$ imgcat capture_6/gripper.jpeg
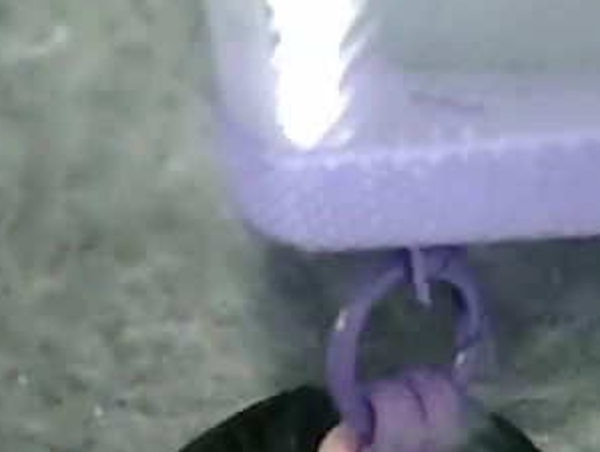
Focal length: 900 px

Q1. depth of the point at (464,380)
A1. 116 millimetres

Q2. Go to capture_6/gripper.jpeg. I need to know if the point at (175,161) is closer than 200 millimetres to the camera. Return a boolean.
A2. true

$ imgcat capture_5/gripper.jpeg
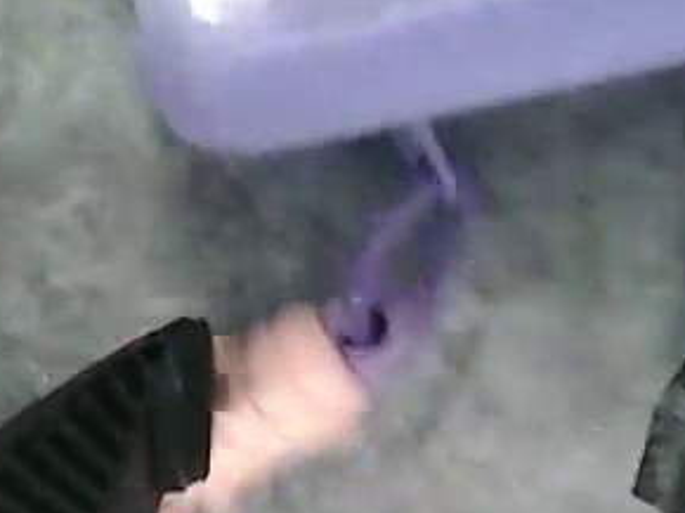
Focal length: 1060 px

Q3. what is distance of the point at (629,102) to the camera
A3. 123 millimetres

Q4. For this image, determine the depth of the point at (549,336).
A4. 135 millimetres

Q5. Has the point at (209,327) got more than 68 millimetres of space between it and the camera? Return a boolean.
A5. true

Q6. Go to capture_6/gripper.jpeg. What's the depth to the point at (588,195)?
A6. 79 millimetres

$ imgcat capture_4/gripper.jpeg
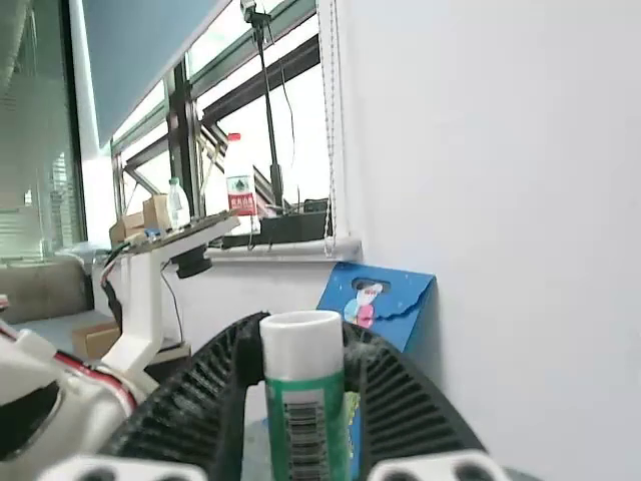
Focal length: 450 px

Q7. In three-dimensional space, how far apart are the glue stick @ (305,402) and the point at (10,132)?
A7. 2716 millimetres

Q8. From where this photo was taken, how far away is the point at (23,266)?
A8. 2053 millimetres

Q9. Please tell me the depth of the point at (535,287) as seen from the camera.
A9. 484 millimetres

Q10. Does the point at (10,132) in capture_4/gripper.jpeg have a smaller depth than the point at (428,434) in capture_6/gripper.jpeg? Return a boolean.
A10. false

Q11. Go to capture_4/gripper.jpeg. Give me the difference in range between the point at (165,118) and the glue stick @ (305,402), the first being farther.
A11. 1551 millimetres

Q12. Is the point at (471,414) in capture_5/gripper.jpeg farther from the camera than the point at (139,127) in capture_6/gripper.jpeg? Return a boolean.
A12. true

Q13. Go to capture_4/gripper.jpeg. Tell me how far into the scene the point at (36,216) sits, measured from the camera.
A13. 2277 millimetres

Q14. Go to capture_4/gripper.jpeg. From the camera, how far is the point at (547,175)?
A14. 468 millimetres

